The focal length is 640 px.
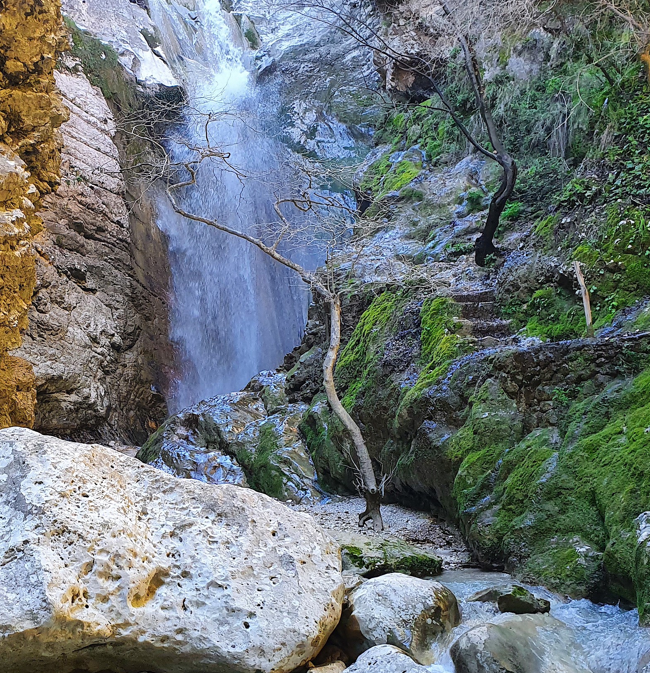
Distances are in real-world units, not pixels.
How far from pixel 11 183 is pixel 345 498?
21.7 ft

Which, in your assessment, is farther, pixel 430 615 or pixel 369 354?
pixel 369 354

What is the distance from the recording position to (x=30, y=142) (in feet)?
32.7

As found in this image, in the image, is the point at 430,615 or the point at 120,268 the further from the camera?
the point at 120,268

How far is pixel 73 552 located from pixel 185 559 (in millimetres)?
748

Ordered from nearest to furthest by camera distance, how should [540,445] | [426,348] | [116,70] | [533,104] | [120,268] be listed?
[540,445] → [426,348] → [533,104] → [120,268] → [116,70]

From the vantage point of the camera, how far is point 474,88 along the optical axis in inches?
432

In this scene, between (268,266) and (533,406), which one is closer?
(533,406)

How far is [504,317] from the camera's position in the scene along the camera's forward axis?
942 centimetres

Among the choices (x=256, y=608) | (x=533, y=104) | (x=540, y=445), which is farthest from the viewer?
(x=533, y=104)

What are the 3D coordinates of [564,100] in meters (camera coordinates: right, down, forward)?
(4.24, -4.19, 11.35)

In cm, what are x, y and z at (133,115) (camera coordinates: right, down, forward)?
(-470, -543, 1559)

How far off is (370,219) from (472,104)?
192 inches

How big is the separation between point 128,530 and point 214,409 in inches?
304

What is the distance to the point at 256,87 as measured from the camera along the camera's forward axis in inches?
858

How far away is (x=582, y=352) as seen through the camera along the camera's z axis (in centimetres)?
625

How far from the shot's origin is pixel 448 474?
7423 millimetres

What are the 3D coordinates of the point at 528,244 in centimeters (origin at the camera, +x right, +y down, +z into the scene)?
(325, -147, 1020)

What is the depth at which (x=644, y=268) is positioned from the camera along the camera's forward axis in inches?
299

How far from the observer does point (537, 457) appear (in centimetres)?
611

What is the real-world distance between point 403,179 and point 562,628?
39.4 feet

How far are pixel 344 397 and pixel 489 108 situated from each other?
7236 mm

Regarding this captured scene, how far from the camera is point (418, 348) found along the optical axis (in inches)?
374
